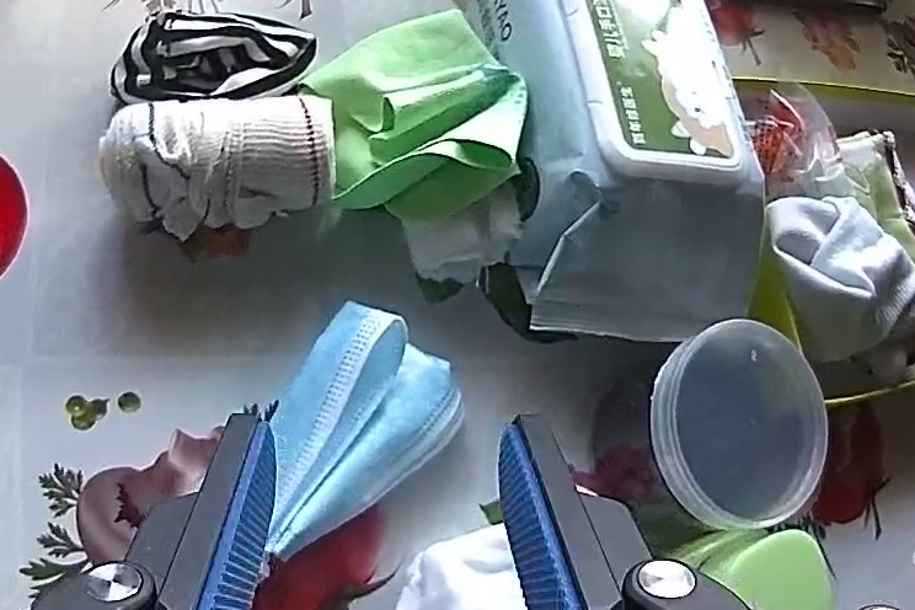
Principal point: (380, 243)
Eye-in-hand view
Write the position of the wipes pack relative to the camera as x, y, z, in cm, using the axes x right, y down, z forward. (8.8, -2.3, 24.3)
